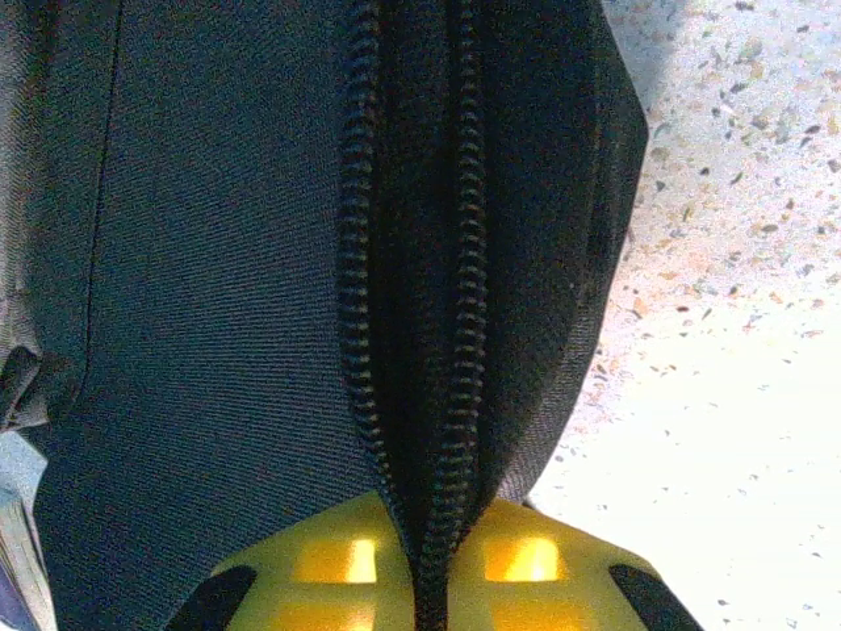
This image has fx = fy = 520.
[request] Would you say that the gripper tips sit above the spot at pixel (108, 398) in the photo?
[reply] no
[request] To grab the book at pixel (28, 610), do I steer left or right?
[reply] left
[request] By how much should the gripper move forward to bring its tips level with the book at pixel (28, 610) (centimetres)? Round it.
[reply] 16
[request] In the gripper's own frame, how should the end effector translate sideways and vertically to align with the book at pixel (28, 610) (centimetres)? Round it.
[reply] 28 to the left, 27 down
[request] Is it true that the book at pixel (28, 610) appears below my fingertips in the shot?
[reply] yes
